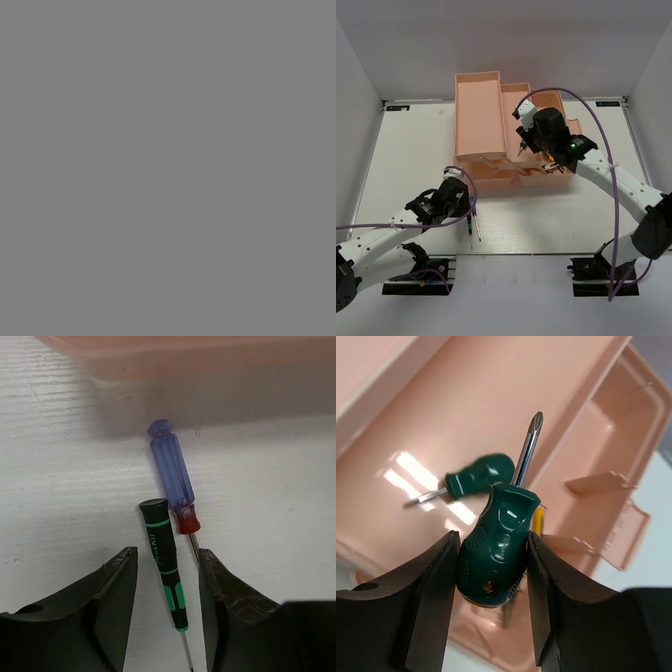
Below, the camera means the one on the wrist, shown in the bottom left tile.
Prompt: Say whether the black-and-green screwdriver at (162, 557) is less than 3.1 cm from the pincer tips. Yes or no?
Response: No.

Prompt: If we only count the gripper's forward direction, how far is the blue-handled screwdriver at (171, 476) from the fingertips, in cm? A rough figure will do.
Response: ~6 cm.

